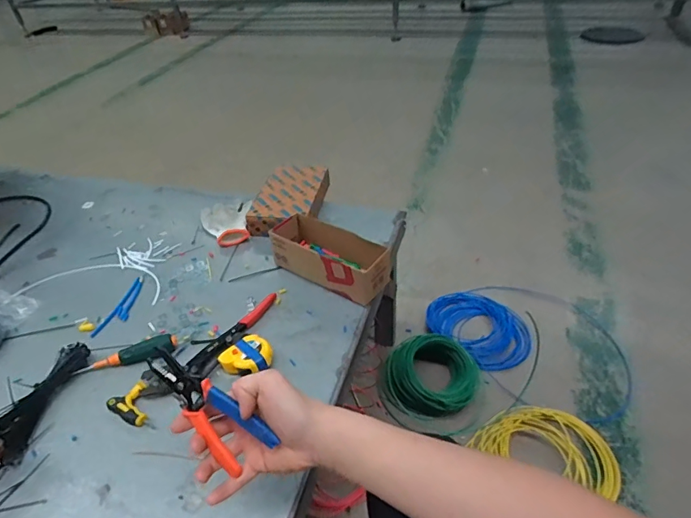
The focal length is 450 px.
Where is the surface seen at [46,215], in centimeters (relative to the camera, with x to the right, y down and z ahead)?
(-77.6, -11.2, 114.0)

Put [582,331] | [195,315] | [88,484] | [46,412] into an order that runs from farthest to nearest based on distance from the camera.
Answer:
[582,331] → [195,315] → [46,412] → [88,484]

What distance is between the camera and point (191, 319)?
0.822 metres

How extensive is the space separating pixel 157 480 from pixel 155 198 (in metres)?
0.785

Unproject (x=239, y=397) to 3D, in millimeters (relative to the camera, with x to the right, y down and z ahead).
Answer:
(-102, 133, 429)

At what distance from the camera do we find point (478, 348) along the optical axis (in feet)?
4.185

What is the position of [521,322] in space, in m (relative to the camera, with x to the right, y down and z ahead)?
(0.533, 0.194, 1.377)

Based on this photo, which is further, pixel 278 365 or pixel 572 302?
pixel 572 302

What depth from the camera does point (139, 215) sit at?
1.110m

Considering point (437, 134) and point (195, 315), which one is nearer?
point (195, 315)

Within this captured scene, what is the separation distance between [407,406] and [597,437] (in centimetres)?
44.3

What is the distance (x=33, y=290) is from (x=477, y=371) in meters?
1.058

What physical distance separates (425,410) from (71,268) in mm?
886

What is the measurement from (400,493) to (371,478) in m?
0.029

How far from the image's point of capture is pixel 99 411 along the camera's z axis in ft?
2.215

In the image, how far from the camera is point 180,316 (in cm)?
83.1

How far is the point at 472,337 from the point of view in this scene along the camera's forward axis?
1330mm

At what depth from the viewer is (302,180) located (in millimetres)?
1093

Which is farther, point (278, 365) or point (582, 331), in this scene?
point (582, 331)

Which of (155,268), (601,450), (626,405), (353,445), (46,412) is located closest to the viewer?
(353,445)

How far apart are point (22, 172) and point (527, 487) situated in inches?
62.72

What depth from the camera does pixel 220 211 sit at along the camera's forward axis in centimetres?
107.3

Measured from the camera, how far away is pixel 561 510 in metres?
0.380
